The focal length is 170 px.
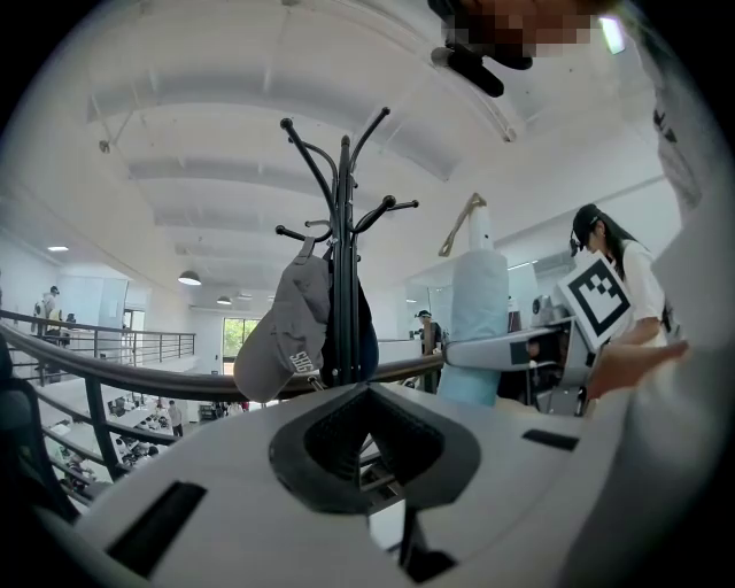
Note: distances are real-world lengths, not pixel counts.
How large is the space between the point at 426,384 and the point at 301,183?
3703 mm

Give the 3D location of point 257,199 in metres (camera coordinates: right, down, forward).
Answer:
(-2.276, -2.018, 2.984)

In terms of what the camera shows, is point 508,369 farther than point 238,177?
No

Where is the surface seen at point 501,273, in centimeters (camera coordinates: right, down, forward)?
(14.7, -2.5, 16.3)

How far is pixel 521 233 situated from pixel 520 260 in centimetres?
158.2

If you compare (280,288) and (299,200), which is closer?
(280,288)

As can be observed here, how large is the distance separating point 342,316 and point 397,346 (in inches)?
103.73

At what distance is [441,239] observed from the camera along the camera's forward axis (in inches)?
106.34

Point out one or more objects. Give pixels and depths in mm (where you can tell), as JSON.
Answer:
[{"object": "cap", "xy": [281, 334], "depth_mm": 222}, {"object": "railing", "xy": [105, 366]}]

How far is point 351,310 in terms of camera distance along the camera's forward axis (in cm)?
30.1

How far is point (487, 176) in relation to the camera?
1946 mm

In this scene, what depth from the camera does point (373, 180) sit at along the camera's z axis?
2.927 meters

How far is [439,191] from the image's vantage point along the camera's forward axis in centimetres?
275.4

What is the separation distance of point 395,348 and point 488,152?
346.2cm

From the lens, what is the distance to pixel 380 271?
4.257 m

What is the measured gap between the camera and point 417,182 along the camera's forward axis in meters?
2.936

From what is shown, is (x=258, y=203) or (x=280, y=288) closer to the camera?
(x=280, y=288)

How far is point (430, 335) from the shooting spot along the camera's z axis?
300.2 cm
